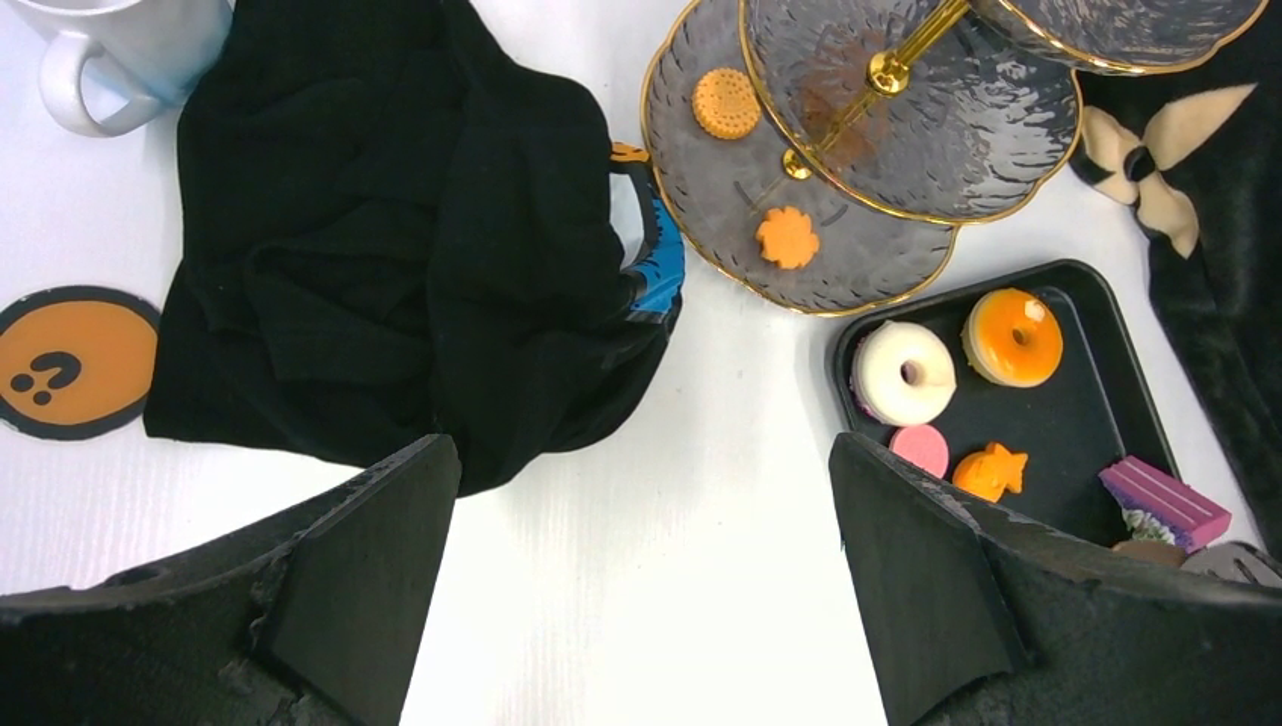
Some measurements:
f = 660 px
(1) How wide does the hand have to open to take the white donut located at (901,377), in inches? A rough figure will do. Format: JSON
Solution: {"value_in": 3}
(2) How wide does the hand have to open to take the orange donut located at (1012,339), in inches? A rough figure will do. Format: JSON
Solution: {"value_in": 3}
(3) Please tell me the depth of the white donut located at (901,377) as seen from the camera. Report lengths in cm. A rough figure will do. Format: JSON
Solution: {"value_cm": 42}
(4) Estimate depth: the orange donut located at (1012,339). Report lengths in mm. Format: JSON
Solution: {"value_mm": 447}
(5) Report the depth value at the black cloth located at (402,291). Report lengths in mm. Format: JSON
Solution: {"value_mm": 336}
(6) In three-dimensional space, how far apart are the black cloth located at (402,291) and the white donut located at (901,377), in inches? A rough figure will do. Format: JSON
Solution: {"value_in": 12}
